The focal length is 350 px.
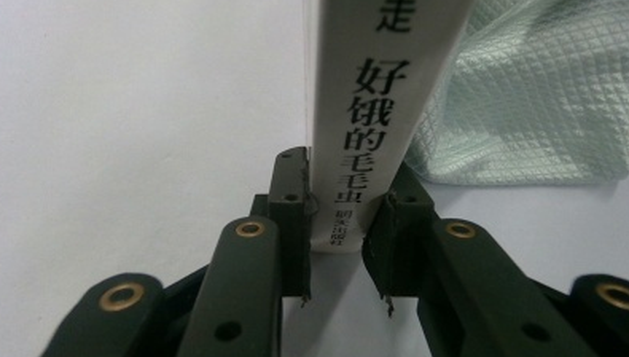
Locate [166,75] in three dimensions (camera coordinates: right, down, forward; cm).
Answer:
(-5.9, -4.1, 13.9)

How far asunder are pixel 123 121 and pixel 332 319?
0.331ft

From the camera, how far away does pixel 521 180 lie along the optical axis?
0.12 m

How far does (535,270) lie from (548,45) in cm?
6.9

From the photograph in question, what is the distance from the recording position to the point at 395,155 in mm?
64

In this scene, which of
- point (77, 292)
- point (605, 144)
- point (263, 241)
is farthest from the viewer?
point (605, 144)

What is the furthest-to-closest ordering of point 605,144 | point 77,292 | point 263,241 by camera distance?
point 605,144 > point 77,292 > point 263,241

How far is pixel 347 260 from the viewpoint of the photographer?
0.327ft

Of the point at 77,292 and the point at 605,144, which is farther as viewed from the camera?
the point at 605,144

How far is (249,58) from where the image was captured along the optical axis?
0.14 meters

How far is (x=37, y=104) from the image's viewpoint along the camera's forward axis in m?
0.13

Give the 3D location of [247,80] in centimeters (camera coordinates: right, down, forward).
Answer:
(-2.7, -3.9, 13.9)

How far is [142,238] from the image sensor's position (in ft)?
0.34

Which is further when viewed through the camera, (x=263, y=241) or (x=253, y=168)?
(x=253, y=168)

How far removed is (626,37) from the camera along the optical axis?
10.1cm

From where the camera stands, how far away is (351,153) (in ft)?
0.21

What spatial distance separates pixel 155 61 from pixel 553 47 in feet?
0.47

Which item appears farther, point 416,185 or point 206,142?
point 206,142

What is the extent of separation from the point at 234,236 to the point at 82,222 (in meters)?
0.07

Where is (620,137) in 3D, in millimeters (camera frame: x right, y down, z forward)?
(103, -14, 116)

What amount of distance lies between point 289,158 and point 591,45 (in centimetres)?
9.6

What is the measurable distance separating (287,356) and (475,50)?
0.376 feet

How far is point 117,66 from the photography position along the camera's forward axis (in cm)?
14.0
